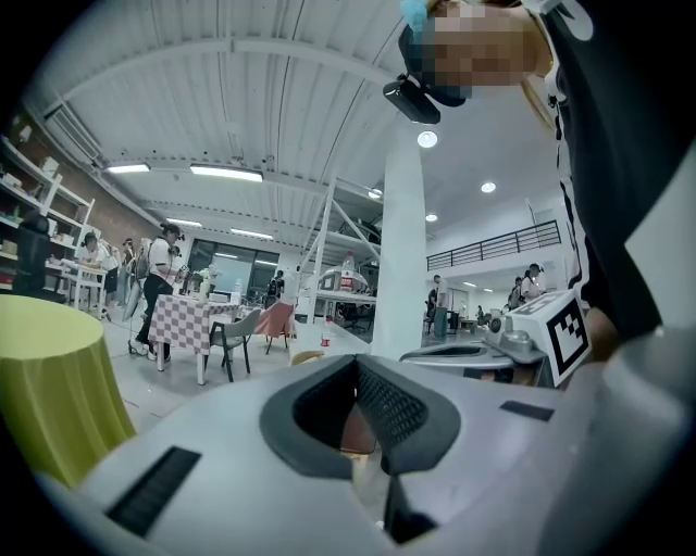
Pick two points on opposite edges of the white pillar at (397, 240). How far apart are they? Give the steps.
Physical size ≈ 30.1 cm
Edges: (382, 239), (424, 242)
Size in the image = √((424 - 382)² + (242 - 239)²) = 42 px
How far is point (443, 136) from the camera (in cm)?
300.9
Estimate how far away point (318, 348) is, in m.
1.08
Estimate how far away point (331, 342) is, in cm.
133.1
